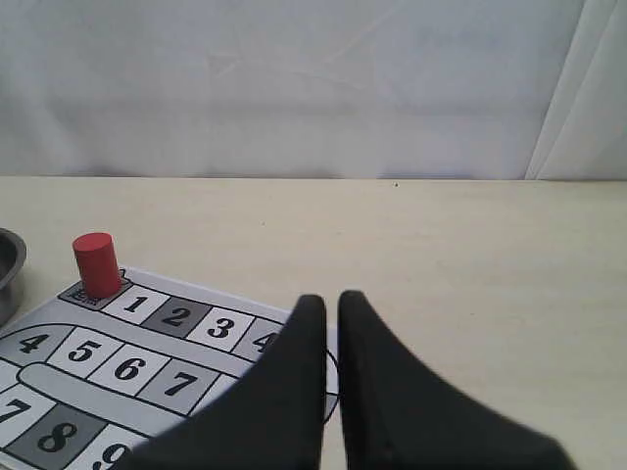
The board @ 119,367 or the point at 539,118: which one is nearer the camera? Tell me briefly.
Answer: the board @ 119,367
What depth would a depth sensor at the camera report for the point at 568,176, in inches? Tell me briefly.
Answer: 28.6 inches.
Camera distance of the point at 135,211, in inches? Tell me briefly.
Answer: Estimated at 24.6 inches.
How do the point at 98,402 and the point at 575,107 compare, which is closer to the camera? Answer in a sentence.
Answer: The point at 98,402 sits closer.
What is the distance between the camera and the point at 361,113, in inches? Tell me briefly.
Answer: Approximately 26.7 inches.
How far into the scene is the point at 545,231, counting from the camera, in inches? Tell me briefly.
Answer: Around 23.2 inches.
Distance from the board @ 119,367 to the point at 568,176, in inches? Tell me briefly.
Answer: Close to 25.9 inches.
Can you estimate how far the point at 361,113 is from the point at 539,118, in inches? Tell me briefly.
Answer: ~9.8 inches
